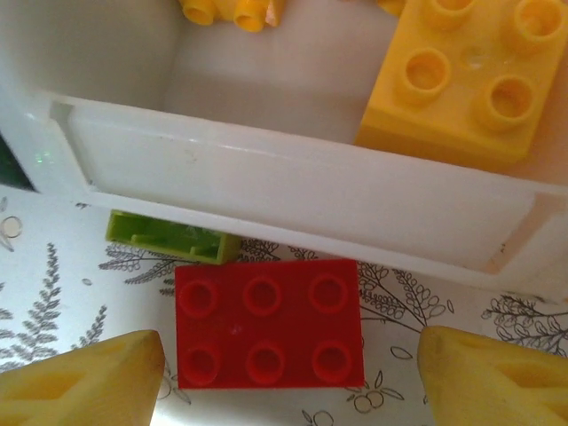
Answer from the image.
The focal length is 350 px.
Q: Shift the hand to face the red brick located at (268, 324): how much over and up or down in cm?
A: 0.6 centimetres left and 1.0 centimetres up
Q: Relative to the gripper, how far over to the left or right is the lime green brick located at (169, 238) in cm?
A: 3.2 centimetres left
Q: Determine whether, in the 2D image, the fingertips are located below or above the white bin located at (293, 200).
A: Below
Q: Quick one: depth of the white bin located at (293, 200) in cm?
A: Around 7.1 centimetres
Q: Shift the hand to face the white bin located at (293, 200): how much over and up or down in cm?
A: 0.0 centimetres right and 4.4 centimetres up
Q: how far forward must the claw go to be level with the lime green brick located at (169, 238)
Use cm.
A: Around 0.9 centimetres
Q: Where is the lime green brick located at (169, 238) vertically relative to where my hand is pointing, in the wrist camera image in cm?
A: 2.8 centimetres up
